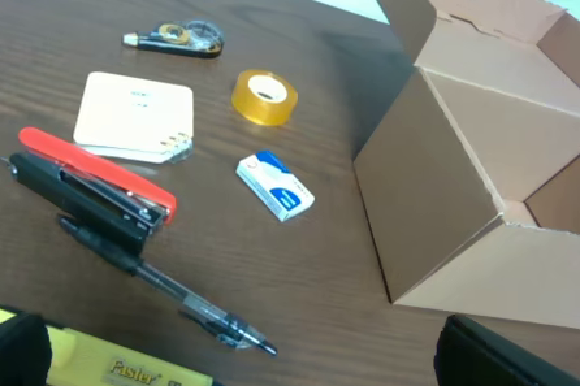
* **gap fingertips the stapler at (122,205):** 16 cm
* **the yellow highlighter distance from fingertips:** 12 cm
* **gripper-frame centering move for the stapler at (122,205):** left: 7 cm, down: 4 cm
